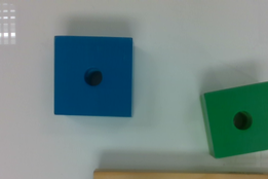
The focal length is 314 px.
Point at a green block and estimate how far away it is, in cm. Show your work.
Location: (241, 119)
Opposite edges: (235, 89), (247, 153)
Size in pixels = sqrt((247 - 235)**2 + (153 - 89)**2) = 65 px
Actual size ~ 5.7 cm
Depth = focal length * actual size / size in pixels = 314 * 5.7 / 65 = 27.5 cm
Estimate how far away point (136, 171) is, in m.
0.301
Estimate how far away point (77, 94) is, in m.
0.278
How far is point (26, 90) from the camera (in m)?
0.306
